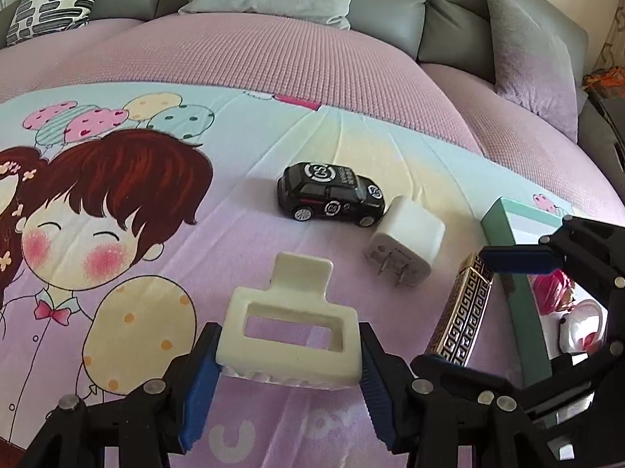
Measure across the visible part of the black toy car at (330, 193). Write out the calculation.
Actual size ~ 3.5 cm
Endpoints: (328, 219), (333, 164)
Size in pixels = sqrt((333 - 328)**2 + (219 - 164)**2) = 55 px
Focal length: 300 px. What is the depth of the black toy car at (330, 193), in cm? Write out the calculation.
Distance = focal length * actual size / size in pixels = 300 * 3.5 / 55 = 19.1 cm
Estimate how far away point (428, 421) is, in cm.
6.0
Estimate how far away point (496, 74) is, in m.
0.550
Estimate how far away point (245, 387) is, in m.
0.128
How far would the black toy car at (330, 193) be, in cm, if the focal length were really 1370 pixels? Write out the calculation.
Distance = focal length * actual size / size in pixels = 1370 * 3.5 / 55 = 87.2 cm
